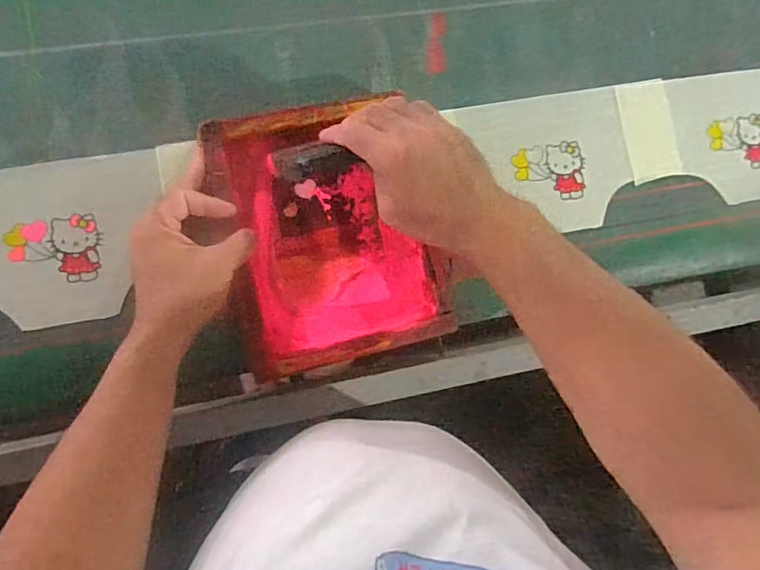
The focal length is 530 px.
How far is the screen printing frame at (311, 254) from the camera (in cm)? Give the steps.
Edges: (290, 107), (355, 361)
Physical size ≈ 25.7 cm
Size in pixels = √((355 - 290)² + (361 - 107)²) = 262 px
Depth = focal length · physical size / size in pixels = 530 · 25.7 / 262 = 52.0 cm
